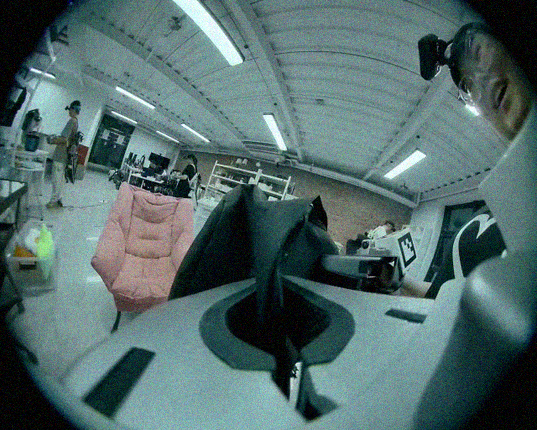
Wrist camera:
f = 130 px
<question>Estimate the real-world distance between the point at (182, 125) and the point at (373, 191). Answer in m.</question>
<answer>6.35</answer>
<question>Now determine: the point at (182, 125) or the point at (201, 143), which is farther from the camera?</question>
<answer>point at (201, 143)</answer>
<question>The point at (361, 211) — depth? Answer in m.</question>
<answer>3.42</answer>
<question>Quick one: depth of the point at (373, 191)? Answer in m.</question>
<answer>3.37</answer>
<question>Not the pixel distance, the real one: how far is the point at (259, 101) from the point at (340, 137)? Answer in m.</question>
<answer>1.85</answer>
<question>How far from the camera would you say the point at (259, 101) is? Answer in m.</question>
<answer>2.03</answer>
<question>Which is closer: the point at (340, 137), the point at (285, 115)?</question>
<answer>point at (285, 115)</answer>
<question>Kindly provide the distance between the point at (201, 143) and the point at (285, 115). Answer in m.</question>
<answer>4.70</answer>
